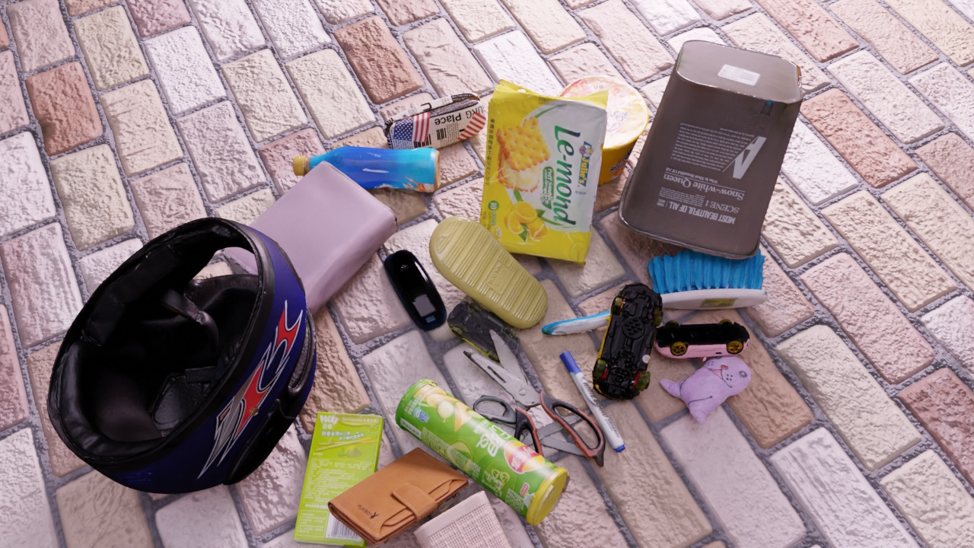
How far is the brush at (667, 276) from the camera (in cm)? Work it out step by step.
Edge pixels: (542, 329), (767, 293)
Actual size across the line of sight ≈ 31.2 cm
Size in the image = √((767 - 542)² + (329 - 293)²) = 228 px
Focal length ≈ 700 px
Depth = focal length · actual size / size in the image = 700 · 31.2 / 228 = 95.8 cm
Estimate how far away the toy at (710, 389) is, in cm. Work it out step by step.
Edge pixels: (687, 408), (745, 362)
Actual size across the line of sight ≈ 9.5 cm
Size in the image = √((745 - 687)² + (408 - 362)²) = 74 px
Depth = focal length · actual size / size in the image = 700 · 9.5 / 74 = 89.9 cm
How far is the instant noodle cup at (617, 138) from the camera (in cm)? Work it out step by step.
Edge pixels: (576, 79), (618, 176)
Actual size across the line of sight ≈ 15.7 cm
Size in the image = √((618 - 576)² + (176 - 79)²) = 106 px
Depth = focal length · actual size / size in the image = 700 · 15.7 / 106 = 103.7 cm
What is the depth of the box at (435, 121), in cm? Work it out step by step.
Edge pixels: (387, 141), (484, 108)
Actual size across the line of sight ≈ 15.8 cm
Size in the image = √((484 - 387)² + (141 - 108)²) = 102 px
Depth = focal length · actual size / size in the image = 700 · 15.8 / 102 = 108.4 cm
